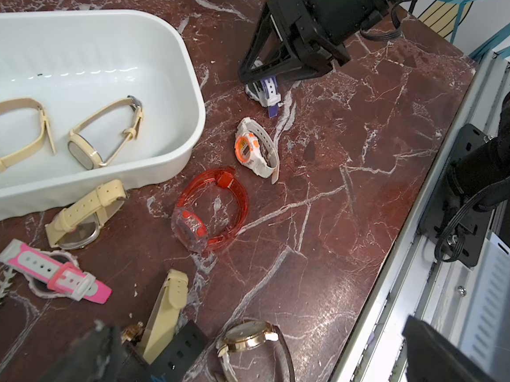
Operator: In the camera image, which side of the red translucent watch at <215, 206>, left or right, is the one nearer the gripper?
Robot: right
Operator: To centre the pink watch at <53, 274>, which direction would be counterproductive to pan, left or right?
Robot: right
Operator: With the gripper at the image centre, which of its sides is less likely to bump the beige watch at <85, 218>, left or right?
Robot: right
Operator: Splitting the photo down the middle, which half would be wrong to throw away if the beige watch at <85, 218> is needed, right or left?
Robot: left
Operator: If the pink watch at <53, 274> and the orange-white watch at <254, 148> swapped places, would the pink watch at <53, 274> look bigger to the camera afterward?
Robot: no
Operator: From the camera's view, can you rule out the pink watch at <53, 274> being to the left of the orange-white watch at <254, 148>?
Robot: no
